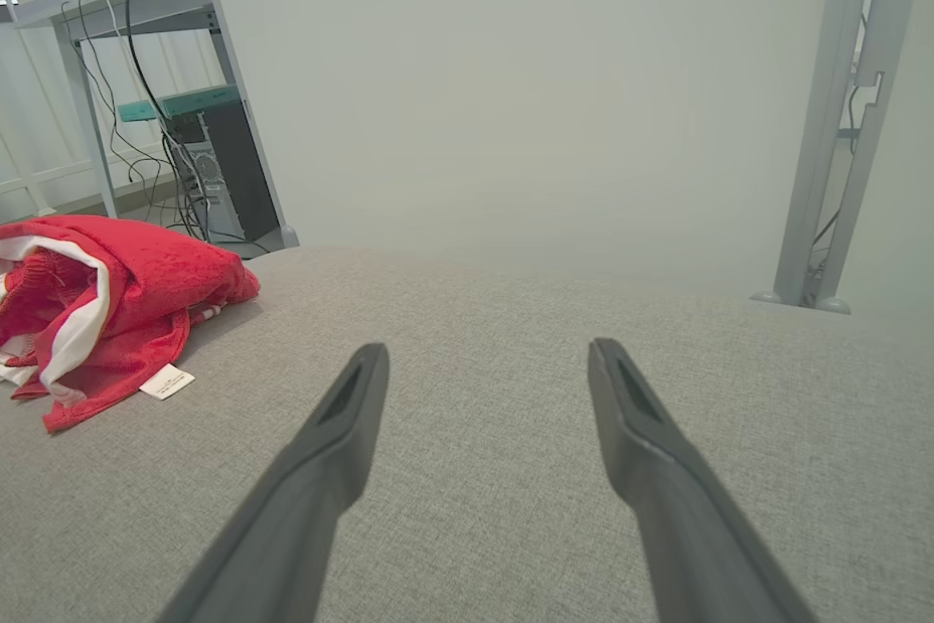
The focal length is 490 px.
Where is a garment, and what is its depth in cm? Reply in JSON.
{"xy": [99, 285], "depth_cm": 33.0}
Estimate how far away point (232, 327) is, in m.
0.414
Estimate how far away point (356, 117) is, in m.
0.851
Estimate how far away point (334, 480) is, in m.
0.077
